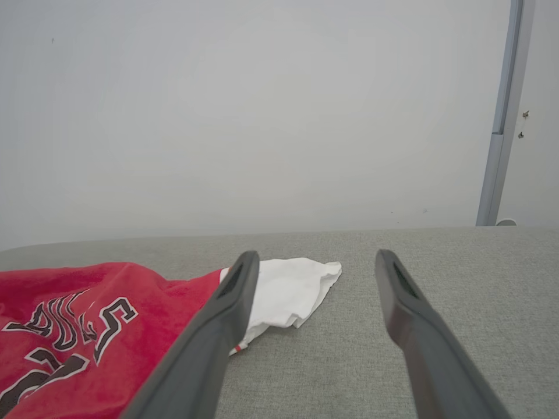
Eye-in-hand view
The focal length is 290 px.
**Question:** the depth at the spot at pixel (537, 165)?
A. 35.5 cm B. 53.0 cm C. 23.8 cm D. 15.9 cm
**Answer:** B

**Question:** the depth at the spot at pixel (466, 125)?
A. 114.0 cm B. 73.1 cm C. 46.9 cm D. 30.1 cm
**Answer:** C

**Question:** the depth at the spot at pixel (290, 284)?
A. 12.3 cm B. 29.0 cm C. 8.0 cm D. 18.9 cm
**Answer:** B

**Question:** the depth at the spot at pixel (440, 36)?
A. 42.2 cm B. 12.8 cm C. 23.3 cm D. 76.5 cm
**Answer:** A

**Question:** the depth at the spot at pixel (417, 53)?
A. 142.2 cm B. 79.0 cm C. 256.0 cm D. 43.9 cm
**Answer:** D

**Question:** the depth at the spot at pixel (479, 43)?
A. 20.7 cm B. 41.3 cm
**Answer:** B

